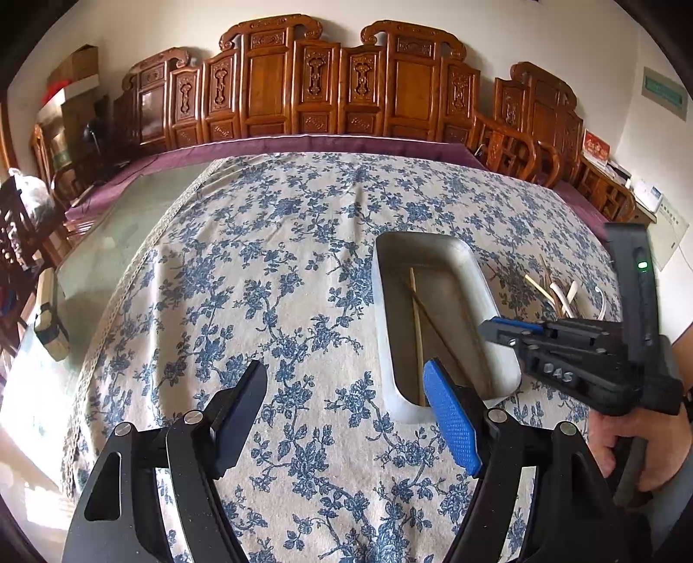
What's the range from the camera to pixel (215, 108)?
That's 988 mm.
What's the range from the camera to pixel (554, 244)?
That's 429 mm.
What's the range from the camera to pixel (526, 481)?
That's 168 mm.
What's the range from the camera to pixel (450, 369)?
That's 255 mm.
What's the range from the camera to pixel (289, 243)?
That's 368 mm.
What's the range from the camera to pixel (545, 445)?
That's 60 mm.
